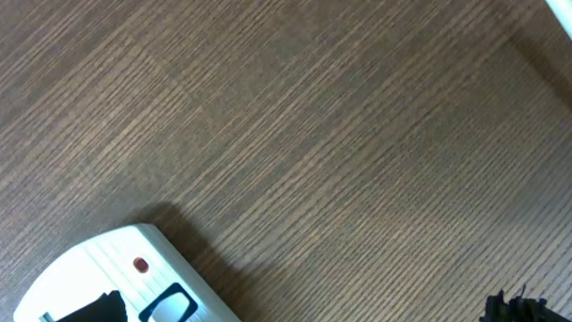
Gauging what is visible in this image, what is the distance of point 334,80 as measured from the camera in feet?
0.637

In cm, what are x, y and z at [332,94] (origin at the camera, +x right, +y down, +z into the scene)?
(2.3, -3.2, 19.3)

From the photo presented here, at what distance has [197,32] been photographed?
210mm

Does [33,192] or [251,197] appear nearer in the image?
[251,197]

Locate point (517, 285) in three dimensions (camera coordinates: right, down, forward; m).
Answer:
(0.103, 0.055, 0.167)

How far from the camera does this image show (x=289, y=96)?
0.646ft

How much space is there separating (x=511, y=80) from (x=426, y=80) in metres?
0.039

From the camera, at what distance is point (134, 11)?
0.715 ft

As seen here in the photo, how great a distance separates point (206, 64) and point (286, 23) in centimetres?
4.5

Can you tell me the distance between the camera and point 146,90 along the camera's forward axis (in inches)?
8.29

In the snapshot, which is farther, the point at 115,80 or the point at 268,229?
the point at 115,80

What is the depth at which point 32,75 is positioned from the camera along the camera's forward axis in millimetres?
224

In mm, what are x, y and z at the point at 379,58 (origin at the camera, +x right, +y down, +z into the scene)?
(46, -50, 192)

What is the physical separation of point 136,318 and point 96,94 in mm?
116

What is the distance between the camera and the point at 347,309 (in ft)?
0.587

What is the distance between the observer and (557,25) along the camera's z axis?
178mm

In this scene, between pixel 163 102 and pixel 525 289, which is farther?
pixel 163 102

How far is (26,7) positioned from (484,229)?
264mm

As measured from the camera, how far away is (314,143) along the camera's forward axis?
192 millimetres

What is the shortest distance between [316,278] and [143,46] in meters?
0.147

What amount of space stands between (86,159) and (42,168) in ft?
0.082
